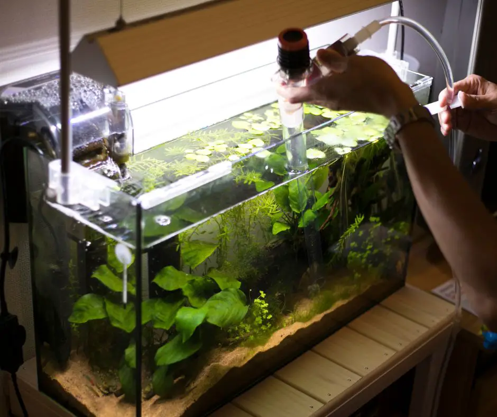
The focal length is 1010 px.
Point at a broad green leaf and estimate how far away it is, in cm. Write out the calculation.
Location: (177, 350)
Endpoints: (155, 360), (200, 339)
Size in the image = sqrt((200 - 155)**2 + (360 - 339)**2) = 50 px
True size ~ 5.5 cm
Distance from the camera = focal length * true size / size in the image = 1010 * 5.5 / 50 = 111.1 cm
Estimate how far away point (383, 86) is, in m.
0.99
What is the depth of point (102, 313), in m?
1.08
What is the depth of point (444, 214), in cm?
94.6
